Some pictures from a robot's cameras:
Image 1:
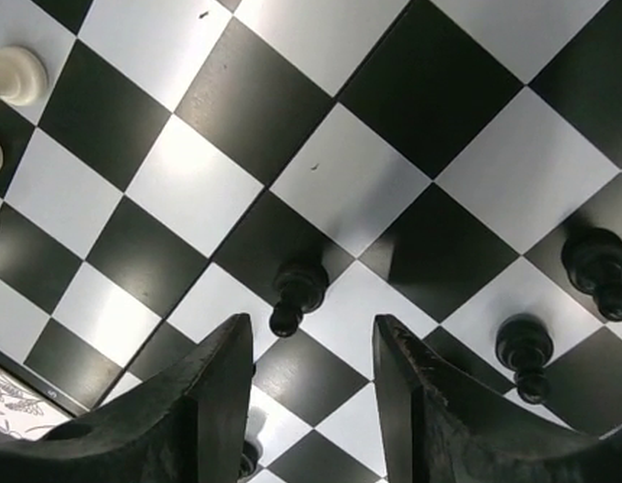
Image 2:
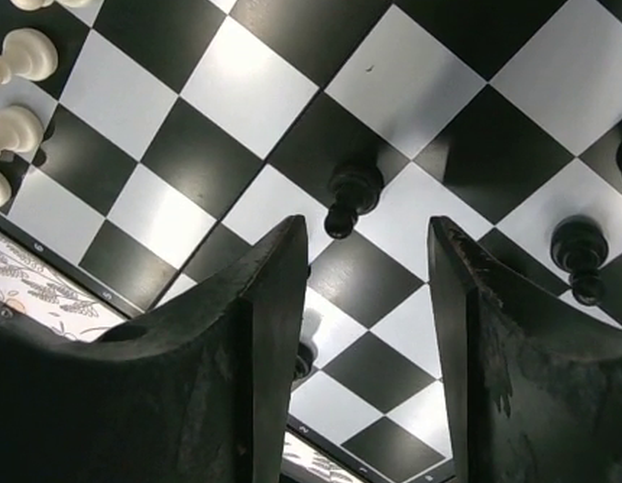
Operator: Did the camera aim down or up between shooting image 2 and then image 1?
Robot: up
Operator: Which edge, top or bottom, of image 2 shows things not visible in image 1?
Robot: bottom
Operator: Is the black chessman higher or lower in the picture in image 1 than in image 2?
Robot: lower
